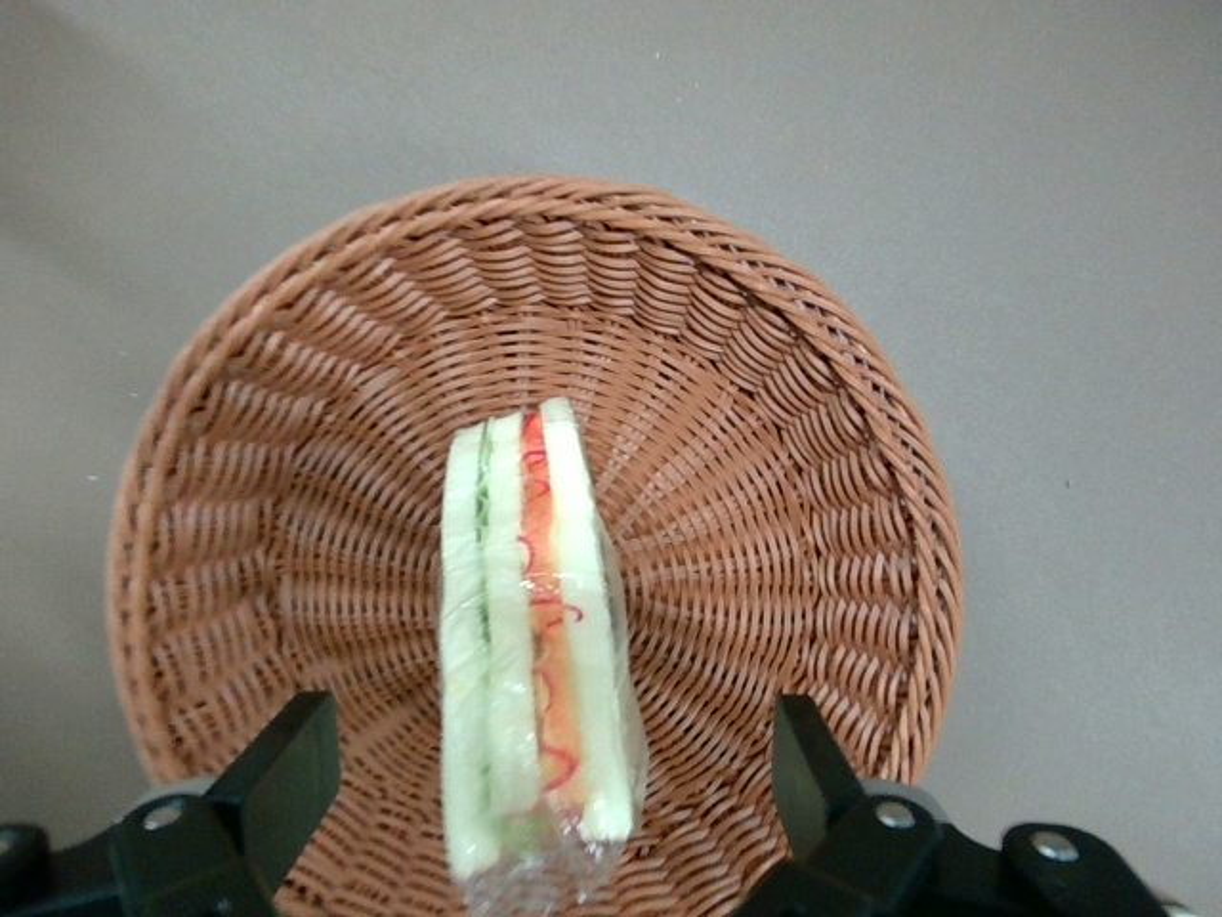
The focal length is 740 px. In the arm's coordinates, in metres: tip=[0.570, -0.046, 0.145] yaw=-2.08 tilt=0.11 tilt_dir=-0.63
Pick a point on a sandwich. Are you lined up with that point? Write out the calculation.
Sandwich: at (537, 631)
Where the gripper would land: (570, 645)
Gap right in the image: about -0.010 m
Gap up in the image: about 0.004 m
Image right, in the arm's axes = (cos(yaw), sin(yaw)) = (cos(-2.08), sin(-2.08)) = (-0.487, -0.873)
Image up, in the arm's axes = (-sin(yaw), cos(yaw)) = (0.873, -0.487)
Move = gap right * image right + gap up * image up = -0.010 * (-0.487, -0.873) + 0.004 * (0.873, -0.487) = (0.008, 0.007) m
Target = tip + move = (0.570, -0.046) + (0.008, 0.007) = (0.578, -0.039) m
Distance to move = sqrt(0.008^2 + 0.007^2) = 0.011 m
Lined up (within 0.02 m)? 0.011 < 0.02, so yes
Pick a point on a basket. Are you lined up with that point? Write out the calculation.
Basket: at (802, 383)
Where the gripper would land: (570, 645)
Gap right in the image: about 0.081 m
Gap up in the image: about 0.076 m
Image right, in the arm's axes = (cos(yaw), sin(yaw)) = (cos(-2.08), sin(-2.08)) = (-0.487, -0.873)
Image up, in the arm's axes = (-sin(yaw), cos(yaw)) = (0.873, -0.487)
Move = gap right * image right + gap up * image up = 0.081 * (-0.487, -0.873) + 0.076 * (0.873, -0.487) = (0.027, -0.108) m
Target = tip + move = (0.570, -0.046) + (0.027, -0.108) = (0.597, -0.154) m
Distance to move = sqrt(0.027^2 + (-0.108)^2) = 0.111 m
Lined up (within 0.02 m)? 0.111 >= 0.02, so no
